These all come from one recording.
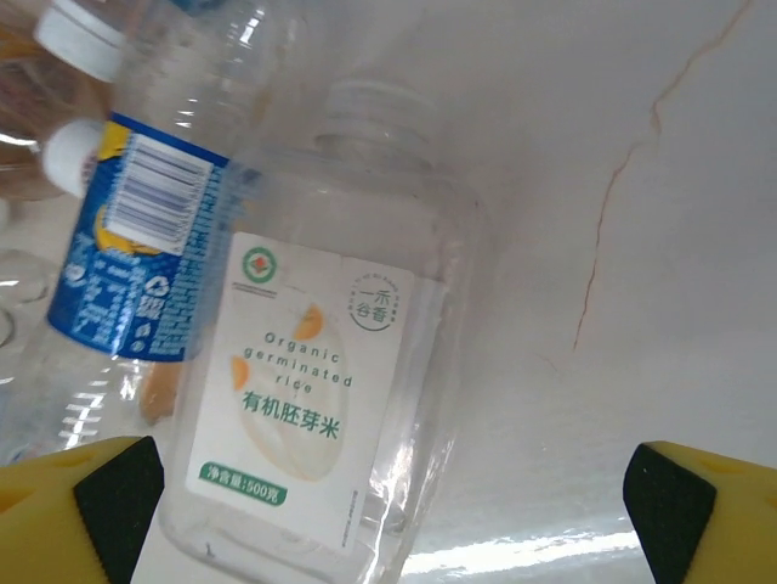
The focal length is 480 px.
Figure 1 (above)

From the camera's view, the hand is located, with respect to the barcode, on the right.
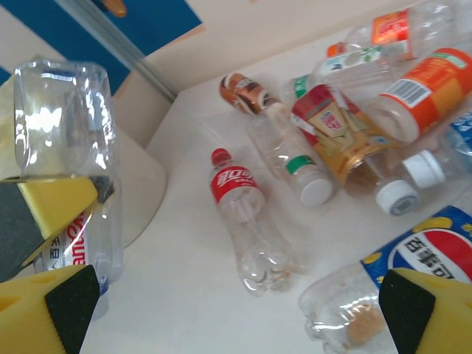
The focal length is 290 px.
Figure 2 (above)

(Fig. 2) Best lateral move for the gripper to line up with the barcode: right.
